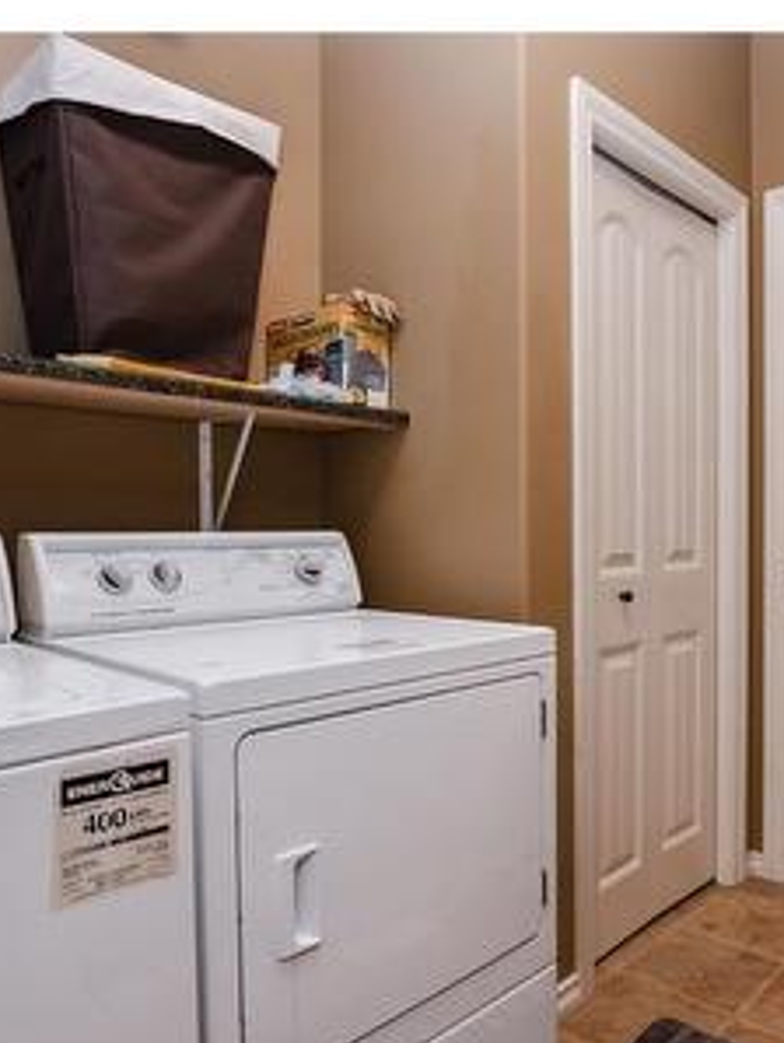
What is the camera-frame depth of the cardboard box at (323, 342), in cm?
189.2
